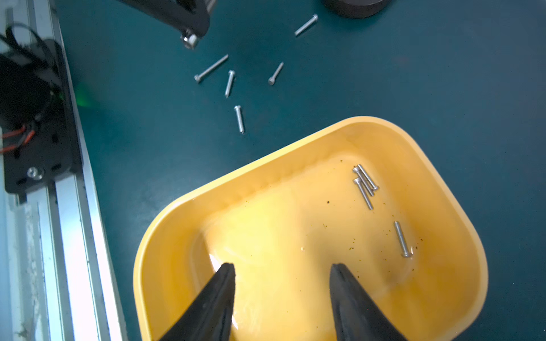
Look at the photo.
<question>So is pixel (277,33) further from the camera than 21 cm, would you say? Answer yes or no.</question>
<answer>yes</answer>
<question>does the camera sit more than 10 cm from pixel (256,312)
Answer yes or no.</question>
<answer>yes</answer>
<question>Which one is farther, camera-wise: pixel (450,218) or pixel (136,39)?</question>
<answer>pixel (136,39)</answer>
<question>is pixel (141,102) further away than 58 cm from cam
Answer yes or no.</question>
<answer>no</answer>
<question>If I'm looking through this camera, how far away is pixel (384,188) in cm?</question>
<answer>22.7</answer>
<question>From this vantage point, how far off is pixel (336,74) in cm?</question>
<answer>28.1</answer>
